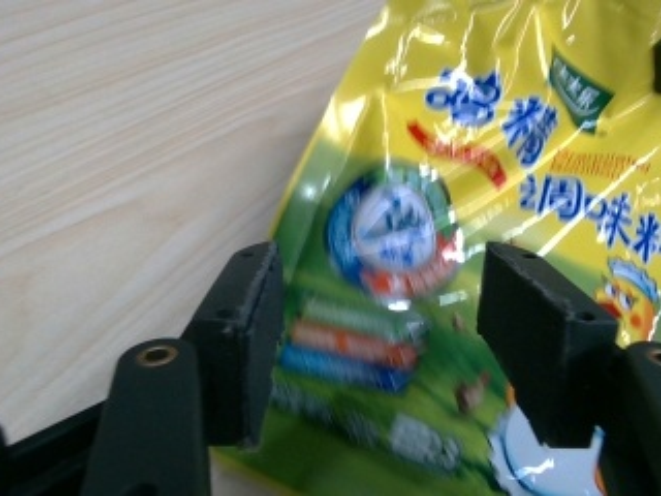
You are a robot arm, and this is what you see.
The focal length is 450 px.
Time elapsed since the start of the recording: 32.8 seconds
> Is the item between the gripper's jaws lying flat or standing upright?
It appears to be lying flat on the surface.
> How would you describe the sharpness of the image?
Somewhat blurry
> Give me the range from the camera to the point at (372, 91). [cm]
Roughly 13.7 centimeters.
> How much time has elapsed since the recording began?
32.8 seconds
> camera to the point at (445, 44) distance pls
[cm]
Roughly 14.9 centimeters.
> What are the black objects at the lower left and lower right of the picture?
The gripper's jaws
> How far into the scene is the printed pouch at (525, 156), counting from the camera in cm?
Roughly 13.7 centimeters.
